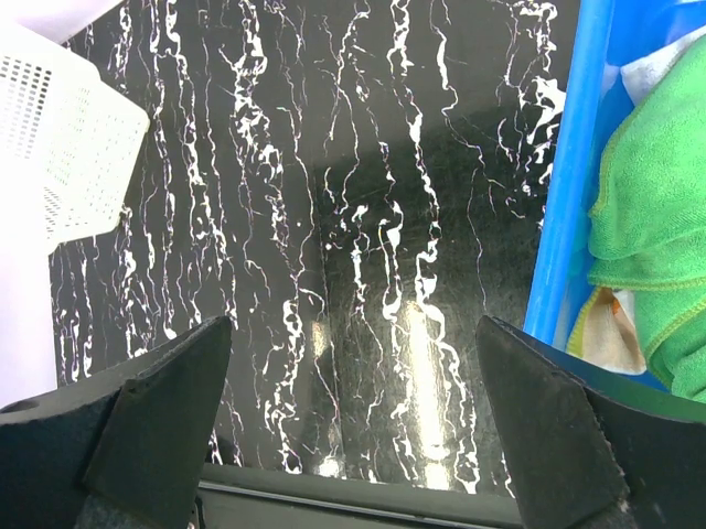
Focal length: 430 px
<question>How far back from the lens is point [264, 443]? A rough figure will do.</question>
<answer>Looks like 53 centimetres.</answer>
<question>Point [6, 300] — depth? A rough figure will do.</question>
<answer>Roughly 75 centimetres.</answer>
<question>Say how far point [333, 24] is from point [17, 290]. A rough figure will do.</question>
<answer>About 72 centimetres apart.</answer>
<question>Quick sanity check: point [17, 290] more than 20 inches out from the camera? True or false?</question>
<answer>True</answer>
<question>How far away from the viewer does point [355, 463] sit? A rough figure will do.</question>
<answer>It's about 47 centimetres away.</answer>
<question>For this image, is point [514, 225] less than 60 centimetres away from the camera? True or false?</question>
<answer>True</answer>
